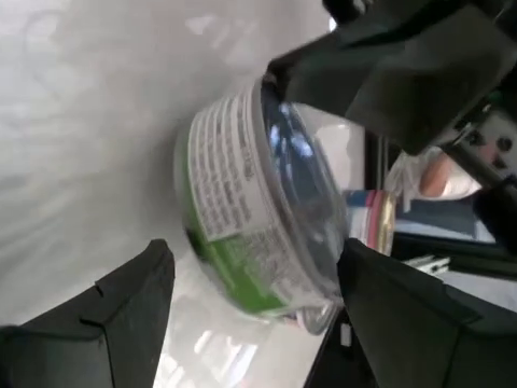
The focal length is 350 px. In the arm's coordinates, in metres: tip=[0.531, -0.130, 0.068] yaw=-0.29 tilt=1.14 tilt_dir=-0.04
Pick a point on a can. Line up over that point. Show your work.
Can: pixel (263, 205)
Going straight down, the gripper lands at: (255, 258)
Error right in the image: about -0.002 m
Error up in the image: about 0.017 m
Image right, in the arm's axes = (cos(yaw), sin(yaw)) = (cos(-0.29), sin(-0.29)) = (0.958, -0.286)
Image up, in the arm's axes = (-sin(yaw), cos(yaw)) = (0.286, 0.958)
Move = error right * image right + error up * image up = -0.002 * (0.958, -0.286) + 0.017 * (0.286, 0.958) = (0.003, 0.017) m
Target = tip + move = (0.531, -0.130) + (0.003, 0.017) = (0.534, -0.113) m
Distance to move = sqrt(0.003^2 + 0.017^2) = 0.017 m
Lined up to begin with (within 0.02 m)? 0.017 < 0.02, so yes
